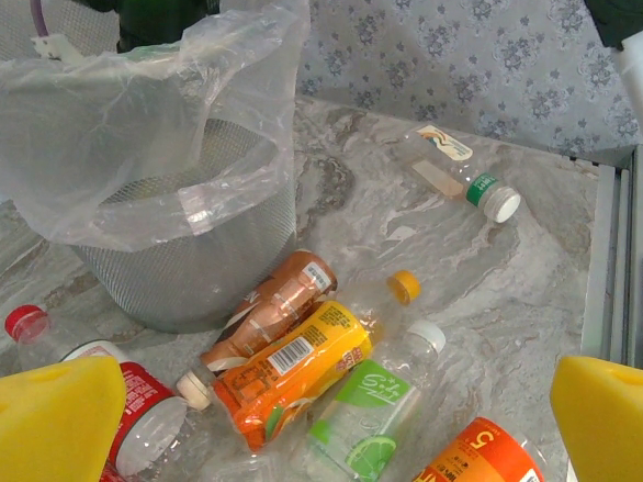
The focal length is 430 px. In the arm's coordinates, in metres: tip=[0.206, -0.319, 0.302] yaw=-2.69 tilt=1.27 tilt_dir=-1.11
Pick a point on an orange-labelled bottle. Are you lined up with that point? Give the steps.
Orange-labelled bottle: pixel (292, 367)
Spot straight below the gripper: below the image
Error right in the image ≈ -0.044 m
Error up in the image ≈ 0.121 m
Image right, in the arm's axes = (cos(yaw), sin(yaw)) = (cos(-2.69), sin(-2.69)) = (-0.900, -0.436)
Image up, in the arm's axes = (-sin(yaw), cos(yaw)) = (0.436, -0.900)
Move = error right × image right + error up × image up = -0.044 × (-0.900, -0.436) + 0.121 × (0.436, -0.900) = (0.092, -0.090) m
Target = tip + move = (0.206, -0.319) + (0.092, -0.090) = (0.298, -0.409) m
Distance to move = √(0.092² + (-0.090)²) = 0.129 m
Lined up (within 0.02 m)? 0.129 ≥ 0.02, so no
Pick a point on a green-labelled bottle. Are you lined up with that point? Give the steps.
Green-labelled bottle: pixel (363, 405)
Spot straight below the gripper: below the image
Error right in the image ≈ 0.010 m
Error up in the image ≈ 0.092 m
Image right, in the arm's axes = (cos(yaw), sin(yaw)) = (cos(-2.69), sin(-2.69)) = (-0.900, -0.436)
Image up, in the arm's axes = (-sin(yaw), cos(yaw)) = (0.436, -0.900)
Move = error right × image right + error up × image up = 0.010 × (-0.900, -0.436) + 0.092 × (0.436, -0.900) = (0.031, -0.087) m
Target = tip + move = (0.206, -0.319) + (0.031, -0.087) = (0.237, -0.406) m
Distance to move = √(0.031² + (-0.087)²) = 0.092 m
Lined up (within 0.02 m)? 0.092 ≥ 0.02, so no
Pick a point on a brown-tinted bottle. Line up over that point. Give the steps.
Brown-tinted bottle: pixel (275, 306)
Spot straight below the gripper: below the image
Error right in the image ≈ -0.062 m
Error up in the image ≈ 0.178 m
Image right, in the arm's axes = (cos(yaw), sin(yaw)) = (cos(-2.69), sin(-2.69)) = (-0.900, -0.436)
Image up, in the arm's axes = (-sin(yaw), cos(yaw)) = (0.436, -0.900)
Move = error right × image right + error up × image up = -0.062 × (-0.900, -0.436) + 0.178 × (0.436, -0.900) = (0.133, -0.133) m
Target = tip + move = (0.206, -0.319) + (0.133, -0.133) = (0.339, -0.452) m
Distance to move = √(0.133² + (-0.133)²) = 0.188 m
Already lined up (within 0.02 m)? 0.188 ≥ 0.02, so no
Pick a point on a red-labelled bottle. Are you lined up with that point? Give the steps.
Red-labelled bottle: pixel (138, 422)
Spot straight below the gripper: below the image
Error right in the image ≈ -0.150 m
Error up in the image ≈ 0.080 m
Image right, in the arm's axes = (cos(yaw), sin(yaw)) = (cos(-2.69), sin(-2.69)) = (-0.900, -0.436)
Image up, in the arm's axes = (-sin(yaw), cos(yaw)) = (0.436, -0.900)
Move = error right × image right + error up × image up = -0.150 × (-0.900, -0.436) + 0.080 × (0.436, -0.900) = (0.170, -0.007) m
Target = tip + move = (0.206, -0.319) + (0.170, -0.007) = (0.376, -0.326) m
Distance to move = √(0.170² + (-0.007)²) = 0.170 m
Lined up (within 0.02 m)? 0.170 ≥ 0.02, so no
